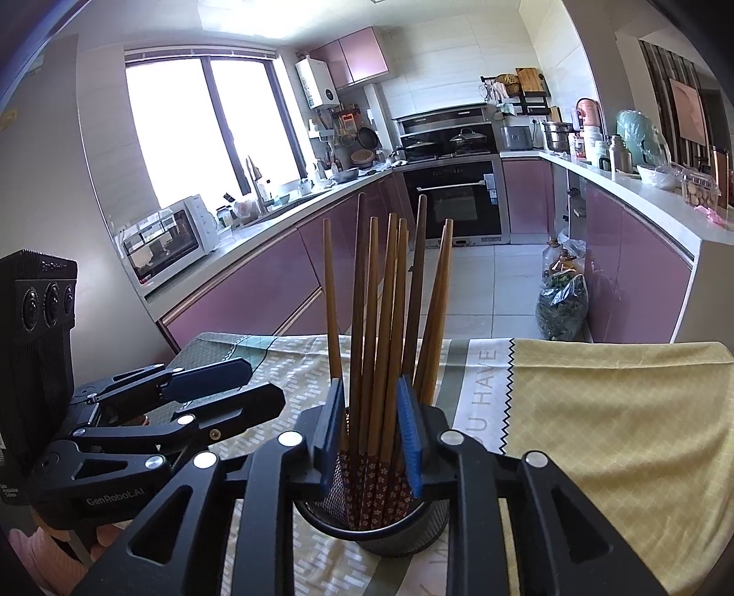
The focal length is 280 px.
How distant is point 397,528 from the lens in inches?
3.95

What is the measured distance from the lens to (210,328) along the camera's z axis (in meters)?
0.791

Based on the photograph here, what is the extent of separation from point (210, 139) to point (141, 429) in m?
1.945

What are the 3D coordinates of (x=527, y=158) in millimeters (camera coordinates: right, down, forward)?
(1201, -1193, 1625)

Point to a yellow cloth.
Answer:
[620,412]

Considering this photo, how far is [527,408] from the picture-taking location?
0.222 m

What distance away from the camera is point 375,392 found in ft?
0.497

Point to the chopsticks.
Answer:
[380, 321]

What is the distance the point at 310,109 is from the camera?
1.953 metres

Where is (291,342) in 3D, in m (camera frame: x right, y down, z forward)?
(-0.115, 0.039, 0.416)

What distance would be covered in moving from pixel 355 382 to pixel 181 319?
2.510ft

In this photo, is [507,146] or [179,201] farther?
[507,146]

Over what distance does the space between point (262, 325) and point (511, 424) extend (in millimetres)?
944

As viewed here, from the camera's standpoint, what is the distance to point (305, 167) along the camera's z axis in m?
2.168

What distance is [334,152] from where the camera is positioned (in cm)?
220.8

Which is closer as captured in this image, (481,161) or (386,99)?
(481,161)

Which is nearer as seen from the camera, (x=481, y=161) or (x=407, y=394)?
(x=407, y=394)

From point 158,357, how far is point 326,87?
2.572 meters

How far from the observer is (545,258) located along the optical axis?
1.392 meters
